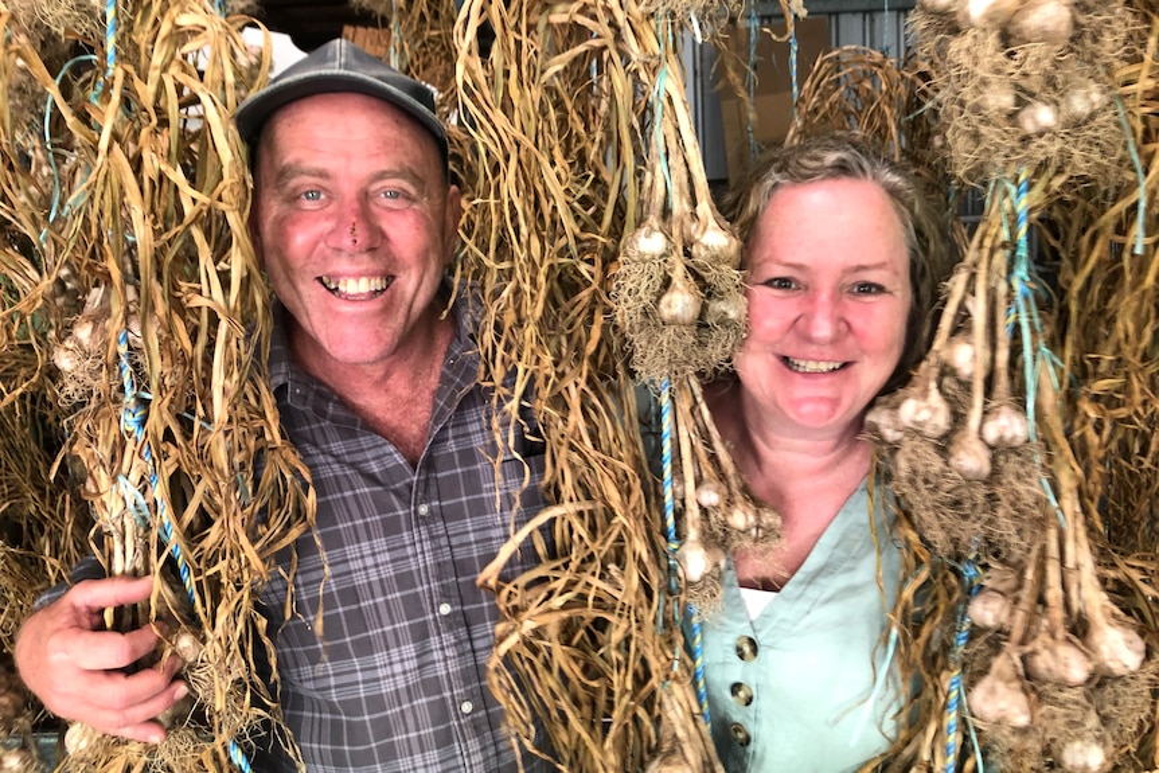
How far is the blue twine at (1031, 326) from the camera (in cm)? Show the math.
Edges: (1020, 176), (1060, 525)
True span ≈ 32.6 cm
Span in the image = sqrt((1060 - 1020)^2 + (525 - 176)^2) = 351 px
Focal length ≈ 760 px
Distance = focal length * true span / span in the image = 760 * 32.6 / 351 = 70.6 cm
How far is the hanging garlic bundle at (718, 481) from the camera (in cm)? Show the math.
Edges: (687, 371), (714, 608)
True span ≈ 25.0 cm
Span in the image = sqrt((714 - 687)^2 + (608 - 371)^2) = 239 px
Distance = focal length * true span / span in the image = 760 * 25.0 / 239 = 79.5 cm
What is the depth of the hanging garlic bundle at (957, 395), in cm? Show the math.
Edges: (995, 192), (1016, 561)
True span ≈ 35.4 cm
Span in the image = sqrt((1016 - 995)^2 + (561 - 192)^2) = 370 px
Distance = focal length * true span / span in the image = 760 * 35.4 / 370 = 72.7 cm
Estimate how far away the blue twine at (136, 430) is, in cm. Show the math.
Edges: (126, 329), (189, 601)
True span ≈ 26.8 cm
Span in the image = sqrt((189 - 126)^2 + (601 - 329)^2) = 279 px
Distance = focal length * true span / span in the image = 760 * 26.8 / 279 = 73.0 cm
